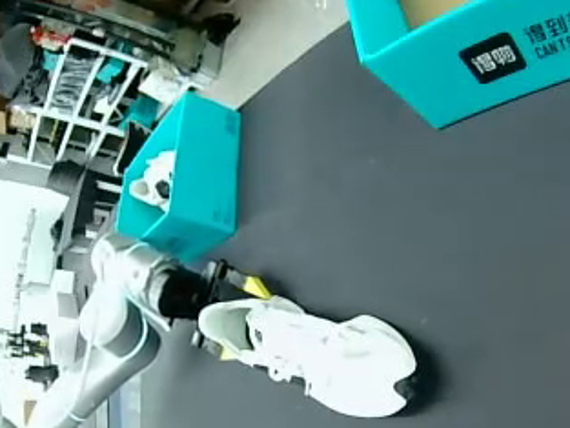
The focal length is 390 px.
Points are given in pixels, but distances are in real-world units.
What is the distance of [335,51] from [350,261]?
0.39 m

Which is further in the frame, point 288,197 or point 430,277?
point 288,197

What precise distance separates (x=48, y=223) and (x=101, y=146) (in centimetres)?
122.2

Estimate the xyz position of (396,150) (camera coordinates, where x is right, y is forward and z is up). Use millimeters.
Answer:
(137, 467, 85)

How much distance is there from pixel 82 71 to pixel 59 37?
53.4cm

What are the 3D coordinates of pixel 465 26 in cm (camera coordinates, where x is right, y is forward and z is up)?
(15.1, 28.7, 17.8)

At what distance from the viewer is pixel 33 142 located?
4084 mm

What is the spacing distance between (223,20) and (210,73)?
71.3 centimetres

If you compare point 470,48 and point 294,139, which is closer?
point 470,48

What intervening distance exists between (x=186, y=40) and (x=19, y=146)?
285.6 cm

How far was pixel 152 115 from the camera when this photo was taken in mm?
4002

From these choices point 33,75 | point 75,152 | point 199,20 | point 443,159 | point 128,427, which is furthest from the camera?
point 75,152

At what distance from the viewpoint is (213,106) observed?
2.615 ft

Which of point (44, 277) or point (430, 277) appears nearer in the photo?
point (430, 277)

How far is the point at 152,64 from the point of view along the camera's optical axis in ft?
10.44

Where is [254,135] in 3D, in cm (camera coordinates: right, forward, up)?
(-6.2, 76.3, 16.0)

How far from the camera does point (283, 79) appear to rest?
74.5 cm

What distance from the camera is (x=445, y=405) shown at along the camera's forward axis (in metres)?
0.31

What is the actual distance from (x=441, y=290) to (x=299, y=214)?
0.27 meters

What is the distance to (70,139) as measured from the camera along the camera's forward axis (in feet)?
14.75

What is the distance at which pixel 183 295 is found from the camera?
54.1 cm

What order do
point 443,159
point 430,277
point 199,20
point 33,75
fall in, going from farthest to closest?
point 199,20 > point 33,75 > point 443,159 > point 430,277

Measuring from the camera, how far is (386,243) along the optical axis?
435 mm
